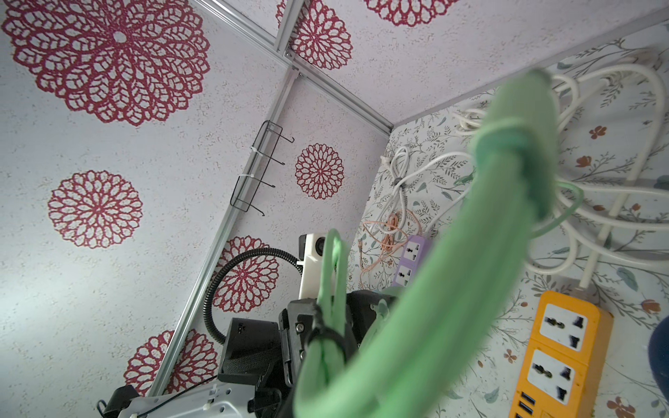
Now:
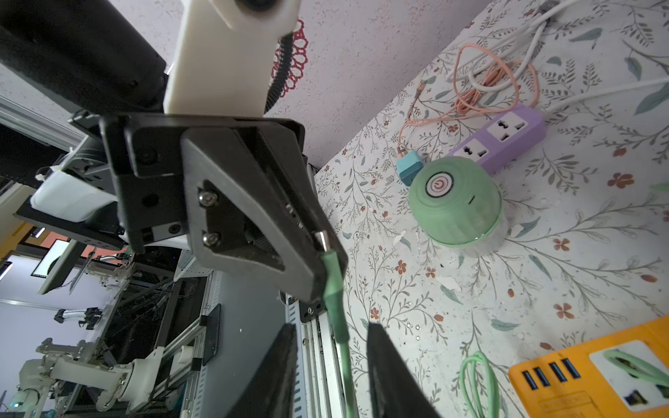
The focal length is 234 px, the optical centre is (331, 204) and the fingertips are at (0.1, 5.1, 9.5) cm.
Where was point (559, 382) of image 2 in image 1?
[530, 415]
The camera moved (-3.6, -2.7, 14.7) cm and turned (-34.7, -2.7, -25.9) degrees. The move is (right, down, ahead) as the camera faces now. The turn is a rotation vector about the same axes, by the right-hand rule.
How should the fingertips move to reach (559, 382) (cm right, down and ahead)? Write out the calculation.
Same point in image 1: (530, 415)
Lens distortion: small, but non-square pixels can throw off triangulation
Depth ≈ 19.0 cm
Right of the camera ≈ 18.6 cm
Down from the camera ≈ 13.6 cm
From the fingertips = (right, down, depth) - fingertips = (18.6, 13.6, 19.0) - (0.1, 5.1, 9.5) = (18.5, 8.5, 9.5) cm
Between the fingers? no
